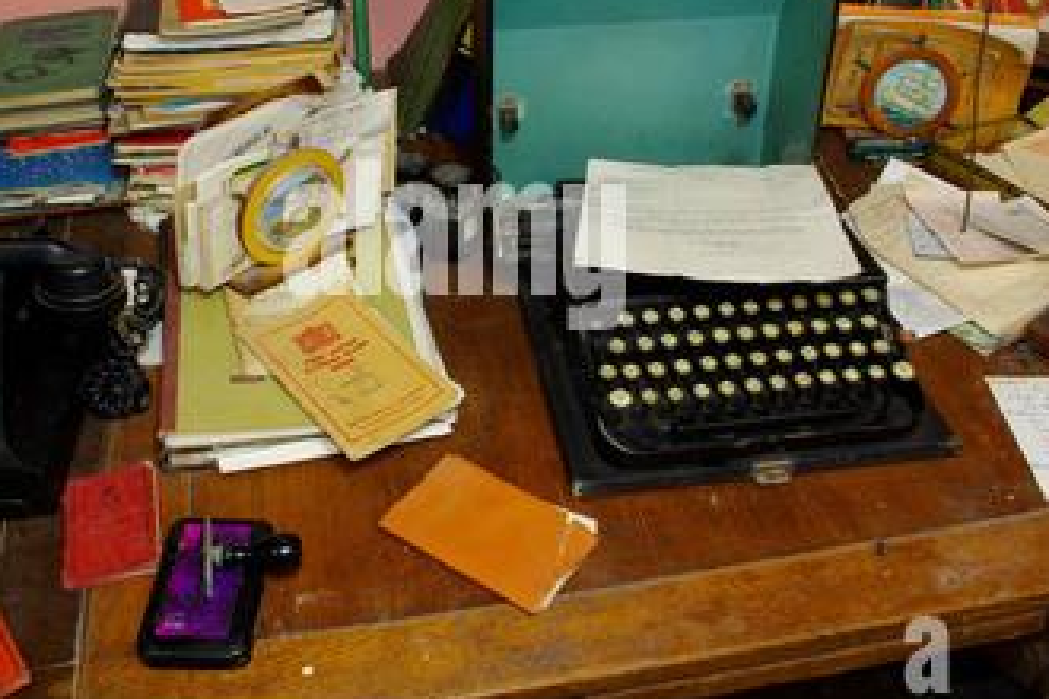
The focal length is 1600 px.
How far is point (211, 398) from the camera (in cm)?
115.5
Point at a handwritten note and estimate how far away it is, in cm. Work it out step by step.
Pixel: (713, 223)
Edge pixels: (583, 214), (843, 233)
Apparent span = sqrt((843 - 583)^2 + (233 - 214)^2) = 261 px
Real span ≈ 20.6 cm
Depth = focal length * real span / apparent span = 1600 * 20.6 / 261 = 126.3 cm
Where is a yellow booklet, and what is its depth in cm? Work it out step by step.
Pixel: (351, 373)
Edge pixels: (255, 322), (430, 420)
Apparent span = sqrt((430 - 255)^2 + (420 - 322)^2) = 201 px
Real span ≈ 14.7 cm
Depth = focal length * real span / apparent span = 1600 * 14.7 / 201 = 117.0 cm
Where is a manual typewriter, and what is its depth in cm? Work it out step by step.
Pixel: (726, 379)
Edge pixels: (538, 366), (923, 392)
Apparent span = sqrt((923 - 538)^2 + (392 - 366)^2) = 386 px
Real span ≈ 27.8 cm
Depth = focal length * real span / apparent span = 1600 * 27.8 / 386 = 115.2 cm
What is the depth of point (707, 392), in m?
1.145
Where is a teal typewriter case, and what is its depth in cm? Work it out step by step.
Pixel: (656, 33)
Edge pixels: (481, 61), (834, 4)
Apparent span = sqrt((834 - 481)^2 + (61 - 4)^2) = 358 px
Real span ≈ 30.7 cm
Depth = focal length * real span / apparent span = 1600 * 30.7 / 358 = 137.2 cm
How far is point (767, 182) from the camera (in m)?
1.326
